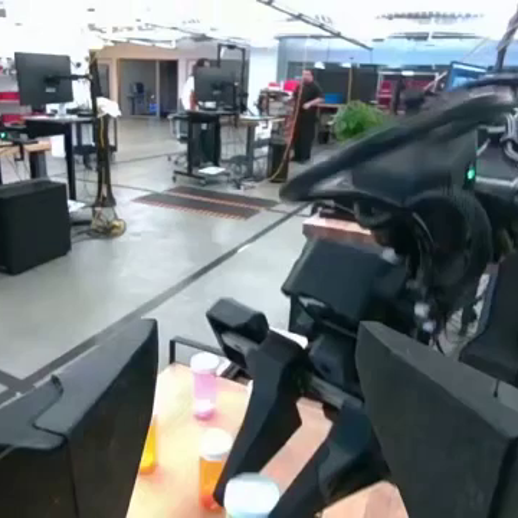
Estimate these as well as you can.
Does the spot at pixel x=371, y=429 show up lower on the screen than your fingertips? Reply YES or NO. YES
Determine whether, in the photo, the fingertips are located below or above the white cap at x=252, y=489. above
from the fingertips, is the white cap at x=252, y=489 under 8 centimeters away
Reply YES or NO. NO
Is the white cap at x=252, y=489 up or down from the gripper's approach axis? down
